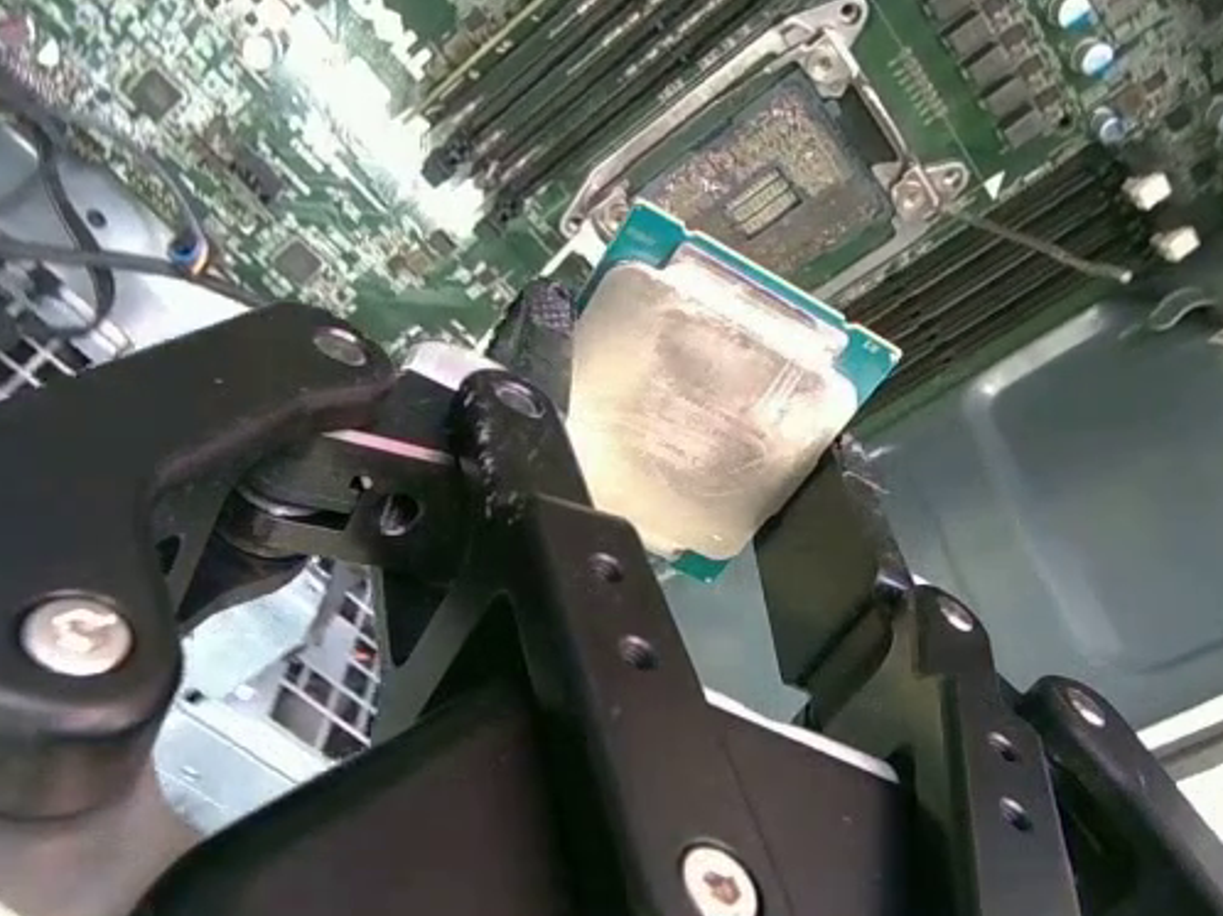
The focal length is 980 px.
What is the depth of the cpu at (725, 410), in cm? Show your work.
Real size ≈ 4.4 cm
Edge pixels: (582, 291), (804, 476)
Apparent size = sqrt((804 - 582)^2 + (476 - 291)^2) = 289 px
Distance from the camera = focal length * real size / apparent size = 980 * 4.4 / 289 = 14.9 cm
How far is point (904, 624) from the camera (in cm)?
11.6
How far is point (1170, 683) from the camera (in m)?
0.20
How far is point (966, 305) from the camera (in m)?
0.30
